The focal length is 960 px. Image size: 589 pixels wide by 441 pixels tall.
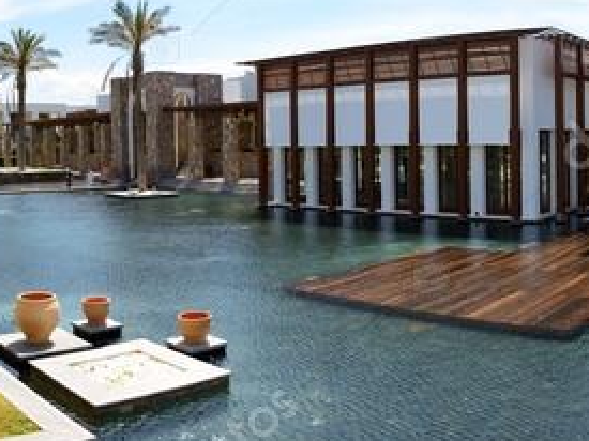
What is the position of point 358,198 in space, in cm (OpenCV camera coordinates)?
(265, -90, 3952)

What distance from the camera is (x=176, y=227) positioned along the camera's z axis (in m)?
36.7

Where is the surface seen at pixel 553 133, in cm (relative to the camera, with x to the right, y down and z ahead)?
(898, -303, 3298)

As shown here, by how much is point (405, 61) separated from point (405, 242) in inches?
349

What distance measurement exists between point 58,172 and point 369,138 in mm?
33327

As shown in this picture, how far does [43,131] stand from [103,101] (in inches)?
571

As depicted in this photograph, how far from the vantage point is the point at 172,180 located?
2439 inches

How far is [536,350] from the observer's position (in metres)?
14.9

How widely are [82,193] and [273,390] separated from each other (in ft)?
151

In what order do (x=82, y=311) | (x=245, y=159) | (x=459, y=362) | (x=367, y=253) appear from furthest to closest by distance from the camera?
(x=245, y=159) → (x=367, y=253) → (x=82, y=311) → (x=459, y=362)

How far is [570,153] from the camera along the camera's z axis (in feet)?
112

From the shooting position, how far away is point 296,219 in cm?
3879

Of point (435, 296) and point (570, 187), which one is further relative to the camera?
point (570, 187)

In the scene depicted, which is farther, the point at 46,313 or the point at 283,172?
the point at 283,172

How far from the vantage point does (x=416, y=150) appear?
3587 centimetres

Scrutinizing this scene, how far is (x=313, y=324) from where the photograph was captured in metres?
17.9

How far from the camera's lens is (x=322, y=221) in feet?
123

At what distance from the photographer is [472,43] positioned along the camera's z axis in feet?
106

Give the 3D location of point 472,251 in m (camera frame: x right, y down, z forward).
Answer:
(4.83, 0.88, 26.37)

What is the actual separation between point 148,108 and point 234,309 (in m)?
43.8

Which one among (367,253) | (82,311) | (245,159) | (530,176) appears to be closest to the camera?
(82,311)

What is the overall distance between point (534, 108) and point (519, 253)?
808 centimetres

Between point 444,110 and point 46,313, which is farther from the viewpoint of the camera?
point 444,110
